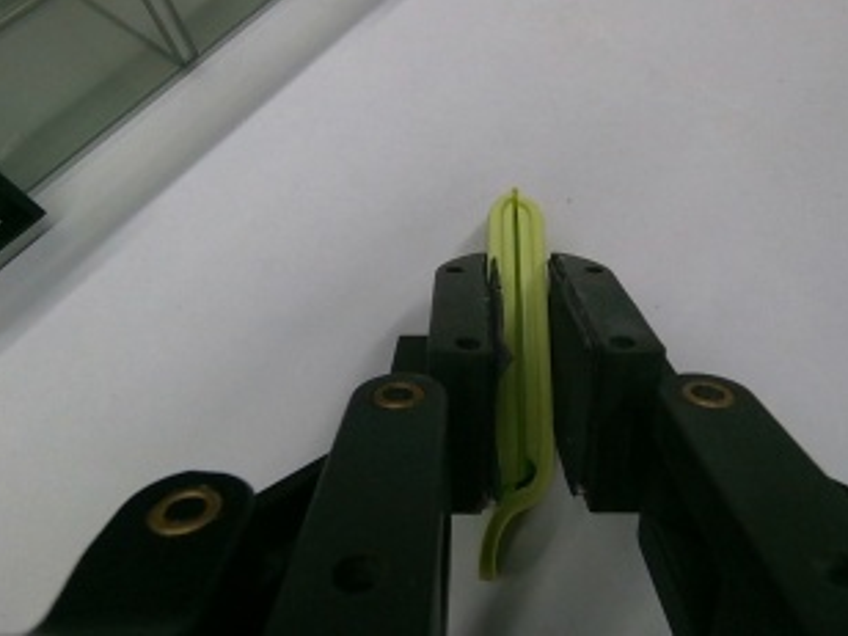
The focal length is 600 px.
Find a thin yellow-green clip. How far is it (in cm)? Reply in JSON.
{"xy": [524, 444], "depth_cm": 9.0}
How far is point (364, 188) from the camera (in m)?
0.125
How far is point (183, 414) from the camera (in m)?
0.105
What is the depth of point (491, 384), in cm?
7.9
